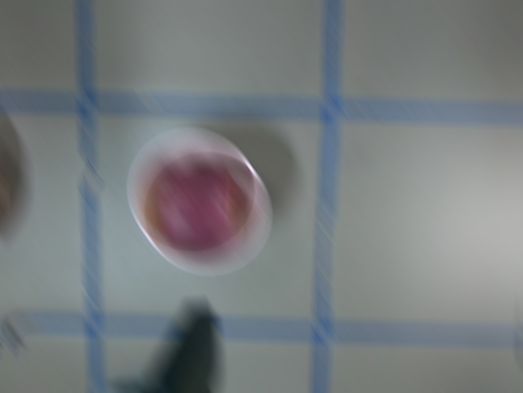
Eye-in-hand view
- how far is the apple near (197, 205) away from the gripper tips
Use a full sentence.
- The separation between the fingertips and the apple near (197, 205) measures 324 mm.
